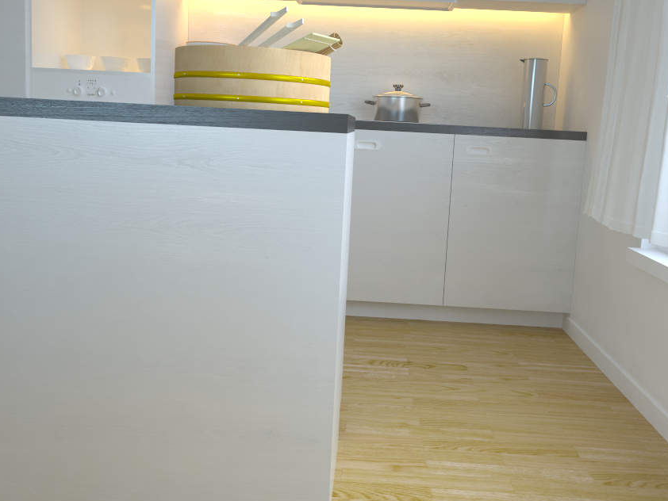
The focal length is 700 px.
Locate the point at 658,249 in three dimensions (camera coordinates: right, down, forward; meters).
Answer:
(1.15, 0.00, 2.47)

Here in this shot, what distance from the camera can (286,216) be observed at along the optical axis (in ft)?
4.86

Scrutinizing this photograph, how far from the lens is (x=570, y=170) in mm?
3192

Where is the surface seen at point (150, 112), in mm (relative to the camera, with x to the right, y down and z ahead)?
(-383, -289, 1458)

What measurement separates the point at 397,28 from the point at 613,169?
172 cm

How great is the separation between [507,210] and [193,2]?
6.55 feet

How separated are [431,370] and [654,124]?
1.21 meters

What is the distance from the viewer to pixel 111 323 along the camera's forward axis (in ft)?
5.06

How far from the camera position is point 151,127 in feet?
4.80

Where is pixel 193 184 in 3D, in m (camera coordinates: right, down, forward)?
(-0.30, -0.14, 1.48)

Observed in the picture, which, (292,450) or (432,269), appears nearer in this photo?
(292,450)

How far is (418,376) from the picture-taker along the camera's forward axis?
8.74ft

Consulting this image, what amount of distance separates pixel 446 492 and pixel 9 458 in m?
1.05

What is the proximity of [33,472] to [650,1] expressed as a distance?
223 centimetres

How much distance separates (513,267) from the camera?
10.8 feet

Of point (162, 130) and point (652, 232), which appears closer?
point (162, 130)

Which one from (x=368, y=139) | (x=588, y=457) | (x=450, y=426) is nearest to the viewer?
(x=588, y=457)

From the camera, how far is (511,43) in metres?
3.67

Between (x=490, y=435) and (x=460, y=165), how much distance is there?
4.64 feet

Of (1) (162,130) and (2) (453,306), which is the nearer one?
(1) (162,130)

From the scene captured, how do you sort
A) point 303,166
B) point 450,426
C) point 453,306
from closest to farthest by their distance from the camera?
point 303,166 → point 450,426 → point 453,306

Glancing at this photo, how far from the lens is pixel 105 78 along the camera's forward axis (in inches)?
128

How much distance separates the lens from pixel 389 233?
10.8 ft
